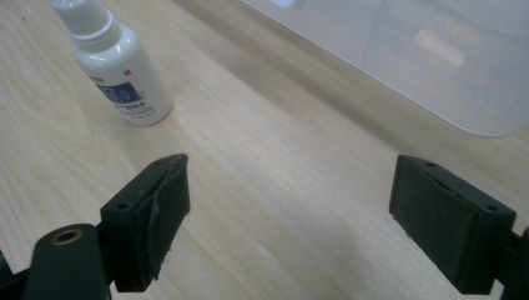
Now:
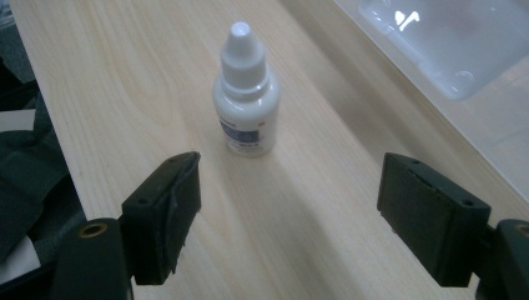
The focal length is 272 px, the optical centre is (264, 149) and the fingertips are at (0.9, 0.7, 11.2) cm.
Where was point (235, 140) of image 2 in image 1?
[119, 103]
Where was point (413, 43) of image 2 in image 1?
out of view
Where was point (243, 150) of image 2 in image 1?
[136, 115]
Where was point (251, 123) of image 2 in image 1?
[115, 72]
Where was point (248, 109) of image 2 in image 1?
[108, 57]
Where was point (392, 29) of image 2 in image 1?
out of view
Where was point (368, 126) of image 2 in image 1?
[260, 75]
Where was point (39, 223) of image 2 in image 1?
out of view
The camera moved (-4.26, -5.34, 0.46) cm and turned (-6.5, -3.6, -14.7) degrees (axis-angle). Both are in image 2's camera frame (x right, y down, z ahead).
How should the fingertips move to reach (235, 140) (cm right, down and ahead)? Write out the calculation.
In image 1: (119, 103)
Lens distortion: small
Without the rotation = (119, 103) rotated by (6.5, 3.6, 14.7) degrees = (156, 39)
Shift in y = 39 - 140 = -101 px
Pixels from centre = 39 - 149 = -110 px
Depth = (focal length · move down - pixels from centre · move ahead) / shift = (272 · (-5.34) - (-110) · 0.46) / (-101) = (-1452.48 - (-50.6)) / (-101) = -1401.88 / (-101) = 13.9 cm
Right of the camera = (x - centre x) · depth / focal length = (235 - 264) · 13.9 / 272 = -1.5 cm
Down from the camera = (y - centre y) · depth / focal length = (140 - 149) · 13.9 / 272 = -0.5 cm
From the fingertips = (right, down, depth) - fingertips = (-1.5, -0.5, 13.9) - (0.9, 0.7, 11.2) = (-2.4, -1.2, 2.7) cm
Between the fingers? no
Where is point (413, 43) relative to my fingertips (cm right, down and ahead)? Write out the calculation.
In image 1: out of view, so can't triangulate
Depth ≈ 12.3 cm
Right of the camera = (x - centre x) · depth / focal length = (413 - 264) · 12.3 / 272 = 6.7 cm
Down from the camera = (y - centre y) · depth / focal length = (43 - 149) · 12.3 / 272 = -4.8 cm
From the fingertips = (right, down, depth) - fingertips = (6.7, -4.8, 12.3) - (0.9, 0.7, 11.2) = (5.8, -5.5, 1.1) cm
Between the fingers? no
